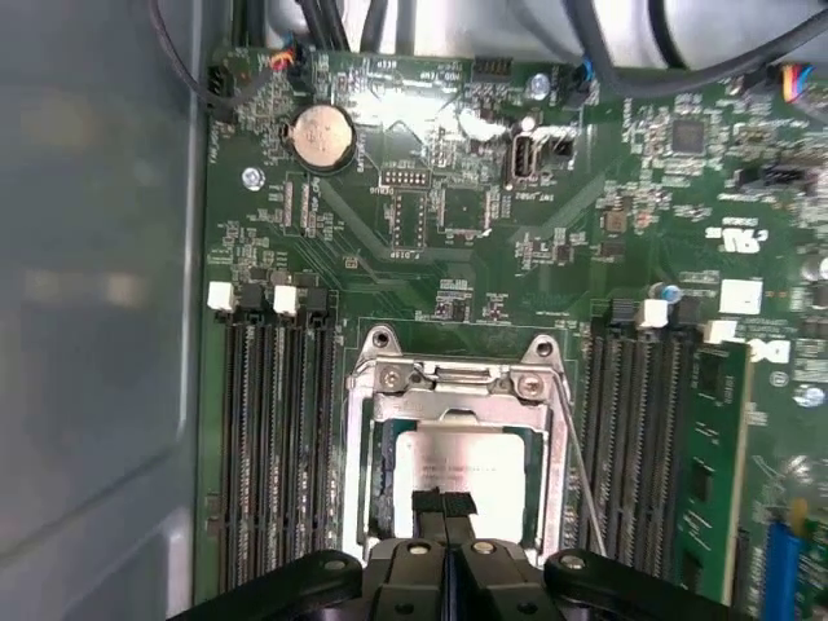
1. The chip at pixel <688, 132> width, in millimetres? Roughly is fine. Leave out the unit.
11
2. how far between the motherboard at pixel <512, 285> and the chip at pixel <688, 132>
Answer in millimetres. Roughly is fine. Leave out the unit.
80
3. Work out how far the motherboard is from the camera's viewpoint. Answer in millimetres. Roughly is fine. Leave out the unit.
178
